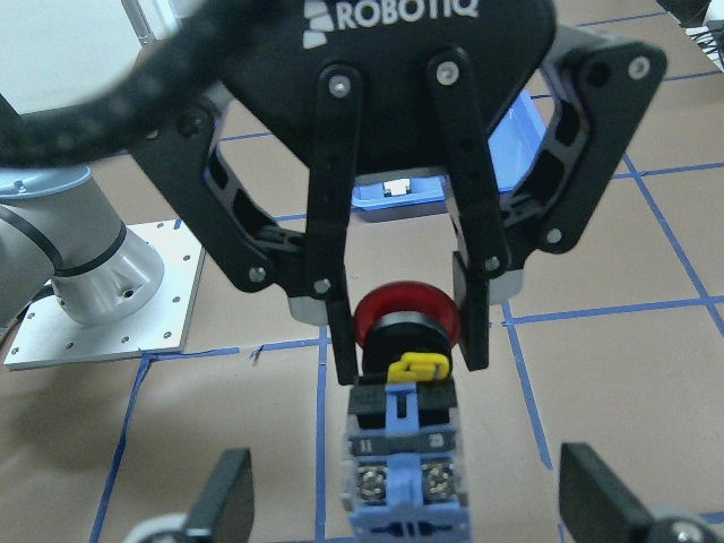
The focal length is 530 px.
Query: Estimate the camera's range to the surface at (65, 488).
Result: 60.3 cm.
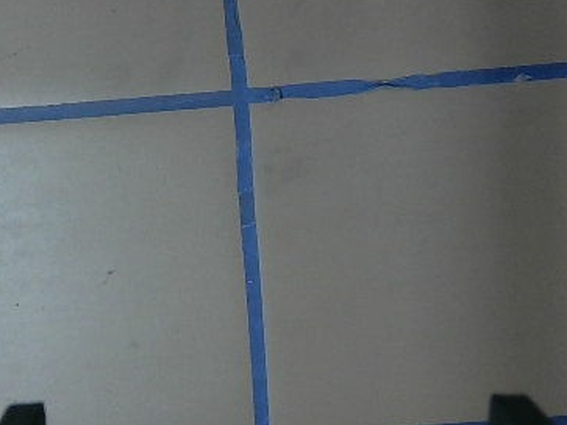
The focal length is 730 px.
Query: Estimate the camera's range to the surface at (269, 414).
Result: 51.5 cm.
